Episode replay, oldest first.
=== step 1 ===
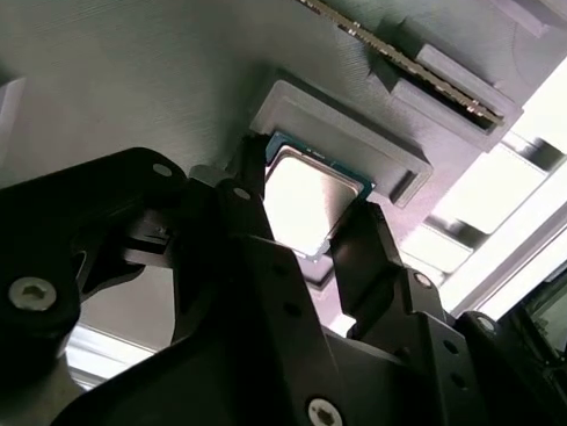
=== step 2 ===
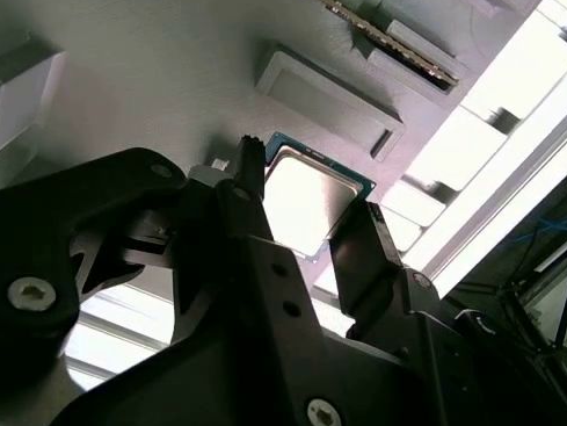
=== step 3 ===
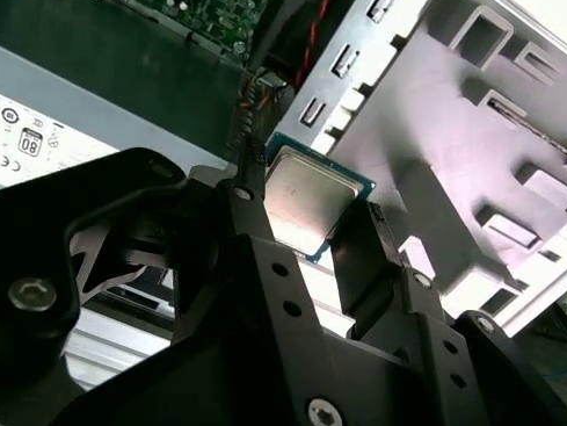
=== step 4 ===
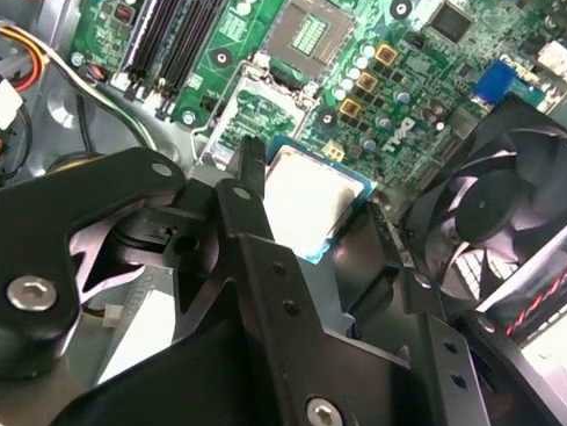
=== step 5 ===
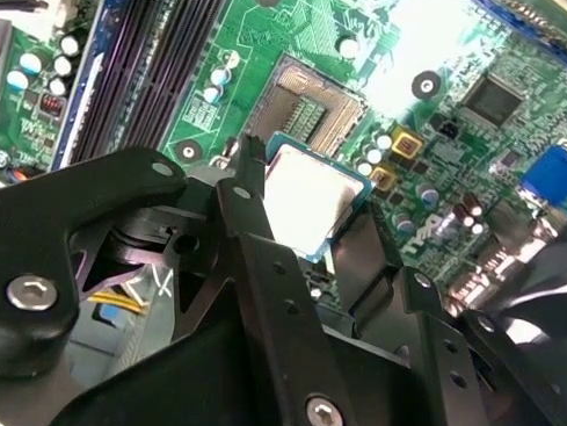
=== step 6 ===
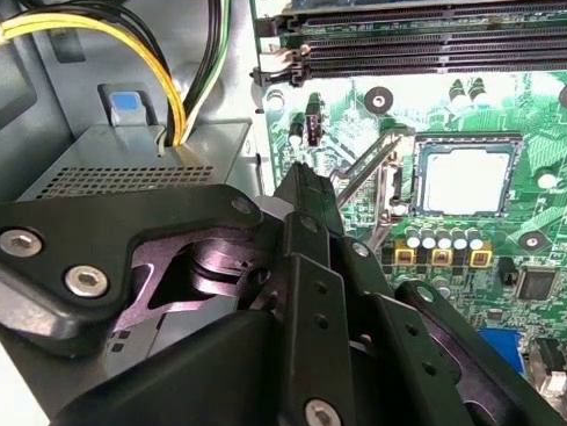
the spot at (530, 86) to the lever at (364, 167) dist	2.8 inches
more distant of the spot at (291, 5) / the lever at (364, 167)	The lever at (364, 167)
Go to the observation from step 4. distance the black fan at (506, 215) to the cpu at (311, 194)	4.1 inches
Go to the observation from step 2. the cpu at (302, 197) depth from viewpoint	5.8 inches
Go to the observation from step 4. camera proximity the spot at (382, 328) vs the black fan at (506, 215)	The spot at (382, 328)
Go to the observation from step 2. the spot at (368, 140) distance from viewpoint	7.2 inches
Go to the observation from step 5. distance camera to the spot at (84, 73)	6.1 inches
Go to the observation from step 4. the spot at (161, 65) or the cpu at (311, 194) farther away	The spot at (161, 65)
